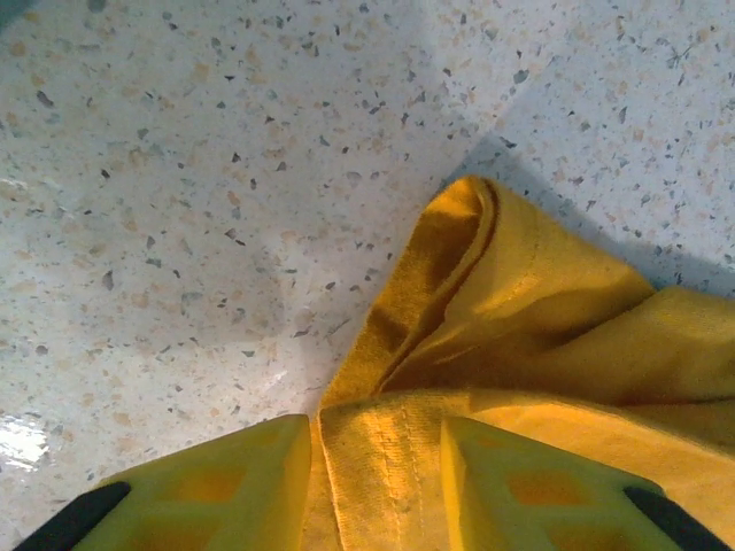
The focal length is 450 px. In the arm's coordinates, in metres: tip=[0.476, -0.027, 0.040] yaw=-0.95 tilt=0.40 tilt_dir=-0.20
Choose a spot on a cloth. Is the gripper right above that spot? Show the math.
Cloth: pixel (503, 324)
Spot straight below the gripper: (372, 436)
Gap right in the picture ≈ 0.036 m
Gap up in the picture ≈ 0.020 m
Picture right, in the arm's axes = (cos(yaw), sin(yaw)) = (cos(-0.95), sin(-0.95)) = (0.582, -0.813)
Picture up, in the arm's axes = (-sin(yaw), cos(yaw)) = (0.813, 0.582)
Move = gap right × picture right + gap up × picture up = 0.036 × (0.582, -0.813) + 0.020 × (0.813, 0.582) = (0.037, -0.018) m
Goal = tip + move = (0.476, -0.027) + (0.037, -0.018) = (0.513, -0.045) m
Length of the move = √(0.037² + (-0.018)²) = 0.041 m
Lined up (within 0.02 m)? 0.041 ≥ 0.02, so no
